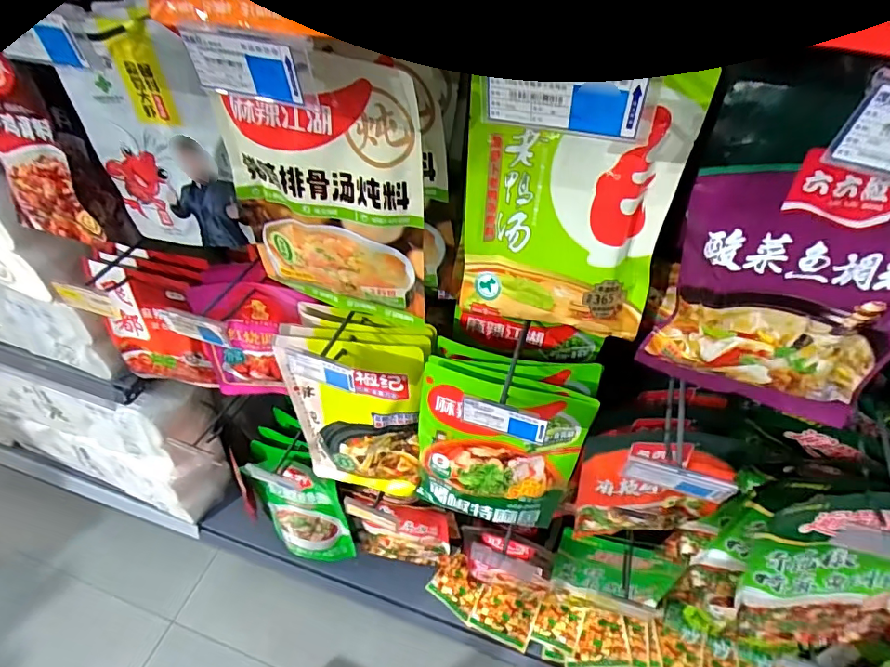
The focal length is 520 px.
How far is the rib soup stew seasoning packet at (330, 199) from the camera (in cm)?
49.0
